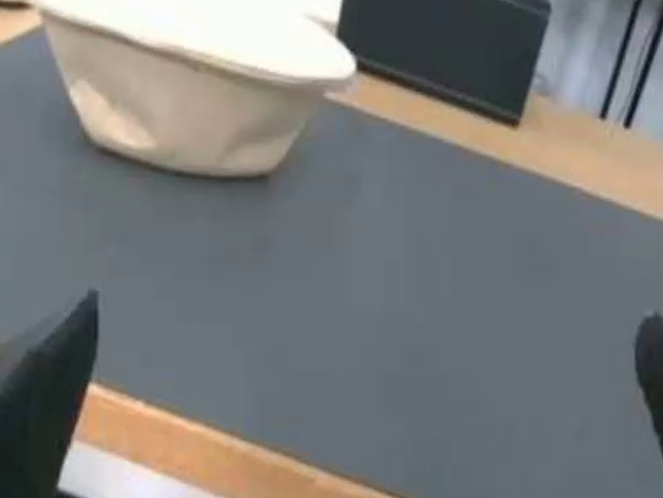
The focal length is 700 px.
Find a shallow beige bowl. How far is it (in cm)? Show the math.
Pixel: (183, 81)
Edge pixels: (52, 56), (350, 81)
Size in pixels = √((350 - 52)² + (81 - 56)²) = 299 px
True size ≈ 17.7 cm
Distance = focal length · true size / size in pixels = 700 · 17.7 / 299 = 41.4 cm
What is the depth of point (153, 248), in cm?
38.0
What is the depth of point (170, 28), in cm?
47.9
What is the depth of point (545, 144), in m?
0.699
